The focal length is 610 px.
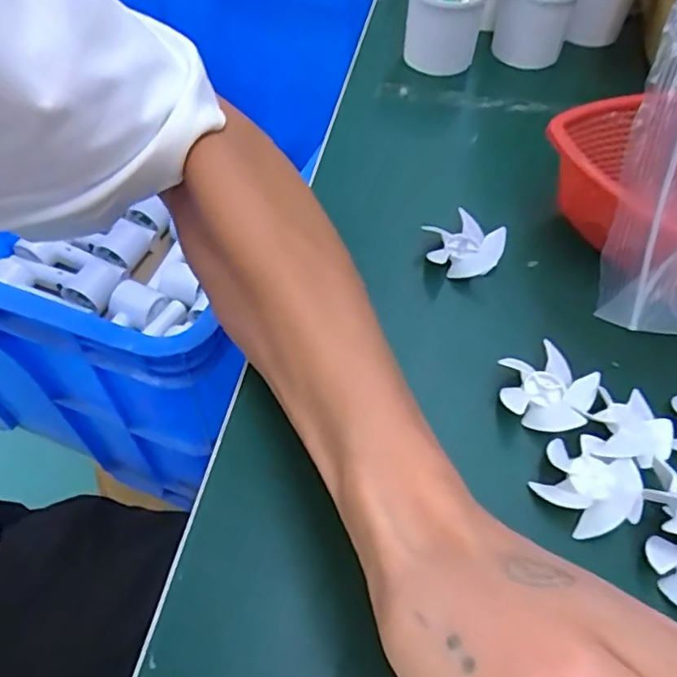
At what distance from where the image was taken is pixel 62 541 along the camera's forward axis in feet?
1.402

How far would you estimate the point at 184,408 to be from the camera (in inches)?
20.05

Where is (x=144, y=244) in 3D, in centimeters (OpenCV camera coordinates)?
(-28.5, -13.7, 89.0)

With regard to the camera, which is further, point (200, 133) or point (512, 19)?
point (512, 19)

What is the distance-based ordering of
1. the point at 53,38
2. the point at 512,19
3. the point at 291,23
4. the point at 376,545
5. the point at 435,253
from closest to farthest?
the point at 376,545 < the point at 53,38 < the point at 435,253 < the point at 512,19 < the point at 291,23

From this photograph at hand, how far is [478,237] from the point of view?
32.7 centimetres

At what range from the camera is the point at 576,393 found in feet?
0.882

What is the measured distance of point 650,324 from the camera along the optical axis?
0.771 ft

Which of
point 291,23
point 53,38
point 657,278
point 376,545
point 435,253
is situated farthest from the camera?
point 291,23

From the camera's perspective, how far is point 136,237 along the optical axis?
2.909 ft

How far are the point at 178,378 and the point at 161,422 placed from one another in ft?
0.363

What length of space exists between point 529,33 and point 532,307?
265mm

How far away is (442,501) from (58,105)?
0.591ft

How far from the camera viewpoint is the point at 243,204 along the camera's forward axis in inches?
9.74

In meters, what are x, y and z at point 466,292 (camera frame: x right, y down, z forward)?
(0.066, -0.024, 0.315)

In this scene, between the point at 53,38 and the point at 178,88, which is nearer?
the point at 53,38

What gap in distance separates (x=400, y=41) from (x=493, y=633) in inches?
17.26

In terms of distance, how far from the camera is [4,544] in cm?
41.3

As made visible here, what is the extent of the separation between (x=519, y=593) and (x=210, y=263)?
191mm

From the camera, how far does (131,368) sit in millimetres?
439

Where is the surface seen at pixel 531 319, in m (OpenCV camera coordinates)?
(0.094, -0.009, 0.297)

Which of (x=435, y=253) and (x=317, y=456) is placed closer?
(x=317, y=456)

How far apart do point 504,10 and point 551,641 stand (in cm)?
44.6
